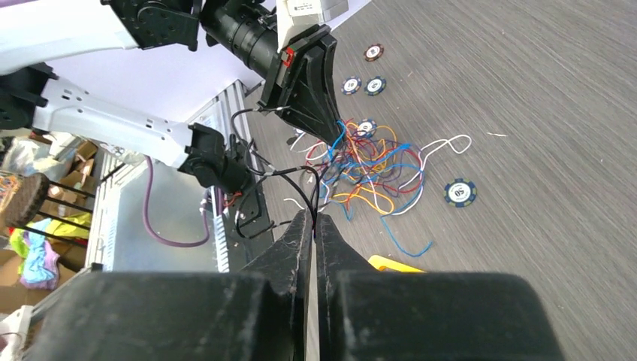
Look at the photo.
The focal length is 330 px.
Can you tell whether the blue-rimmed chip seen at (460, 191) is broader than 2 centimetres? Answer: Yes
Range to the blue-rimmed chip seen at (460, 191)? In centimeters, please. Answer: ~42.3 centimetres
